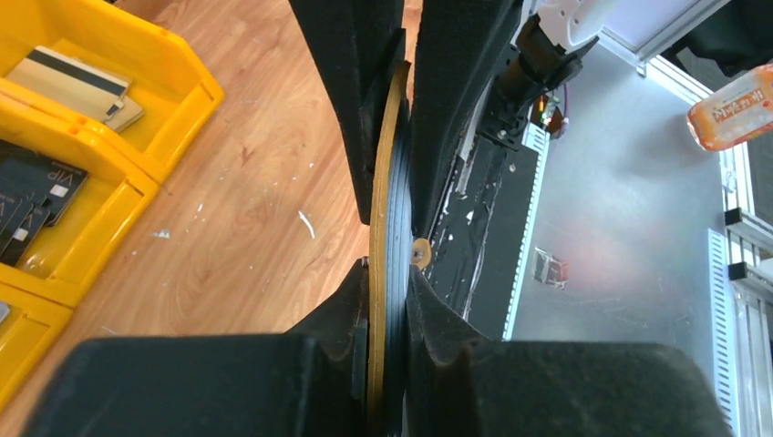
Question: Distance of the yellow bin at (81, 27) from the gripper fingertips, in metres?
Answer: approximately 0.423 metres

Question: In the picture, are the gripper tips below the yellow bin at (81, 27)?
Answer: yes

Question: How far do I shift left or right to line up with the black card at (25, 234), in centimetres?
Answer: left 30.5 centimetres

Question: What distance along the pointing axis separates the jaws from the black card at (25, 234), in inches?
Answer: approximately 4.4 inches

